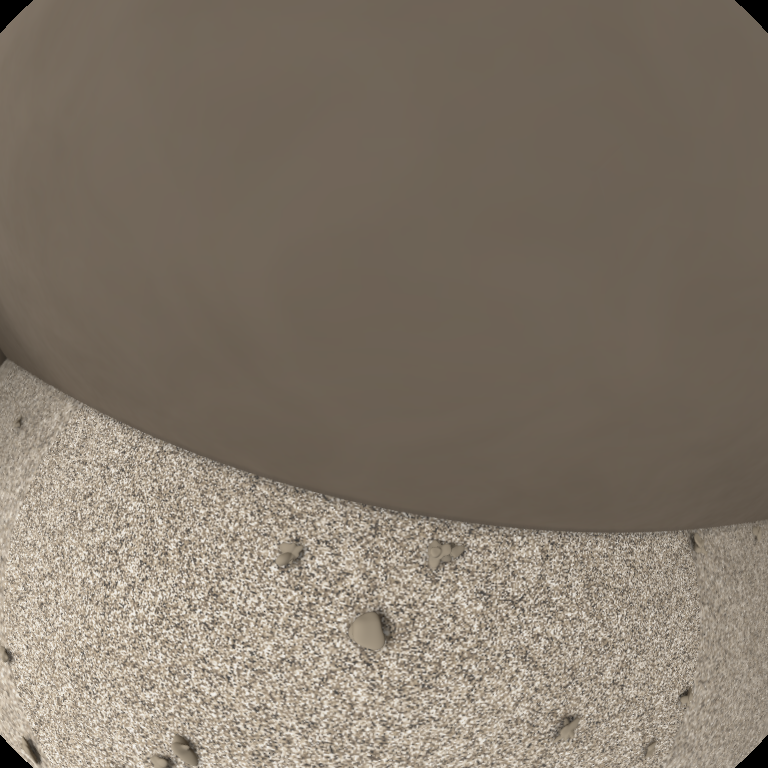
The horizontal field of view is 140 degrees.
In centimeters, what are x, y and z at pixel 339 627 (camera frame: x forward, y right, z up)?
(67.2, -12.2, -66.6)

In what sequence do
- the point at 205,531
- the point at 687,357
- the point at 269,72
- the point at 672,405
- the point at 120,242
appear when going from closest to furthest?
the point at 269,72 < the point at 687,357 < the point at 120,242 < the point at 672,405 < the point at 205,531

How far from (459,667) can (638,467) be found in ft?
2.348

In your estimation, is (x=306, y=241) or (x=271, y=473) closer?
(x=306, y=241)

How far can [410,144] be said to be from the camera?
10.10 inches

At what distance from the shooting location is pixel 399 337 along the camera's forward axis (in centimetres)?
44.7

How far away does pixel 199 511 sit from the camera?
84.1cm

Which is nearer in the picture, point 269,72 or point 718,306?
point 269,72

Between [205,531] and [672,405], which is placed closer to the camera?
[672,405]

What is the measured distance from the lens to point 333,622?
68.0cm

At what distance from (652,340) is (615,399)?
134 mm

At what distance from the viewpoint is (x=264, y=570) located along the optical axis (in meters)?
0.756

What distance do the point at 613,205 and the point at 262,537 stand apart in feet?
3.548

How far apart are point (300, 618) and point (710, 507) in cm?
154.3

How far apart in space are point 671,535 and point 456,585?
1059 millimetres

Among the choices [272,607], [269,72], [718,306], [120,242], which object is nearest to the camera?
[269,72]

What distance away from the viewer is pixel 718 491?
1.971 ft

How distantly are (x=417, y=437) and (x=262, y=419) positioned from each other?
35.7 cm

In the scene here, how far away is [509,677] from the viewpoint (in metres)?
0.569

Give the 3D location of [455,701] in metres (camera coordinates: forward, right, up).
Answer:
(0.526, 0.196, -0.870)

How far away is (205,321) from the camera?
493mm

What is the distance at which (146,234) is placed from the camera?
1.218 ft

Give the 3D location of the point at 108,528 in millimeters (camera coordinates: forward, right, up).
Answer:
(711, -964, -506)
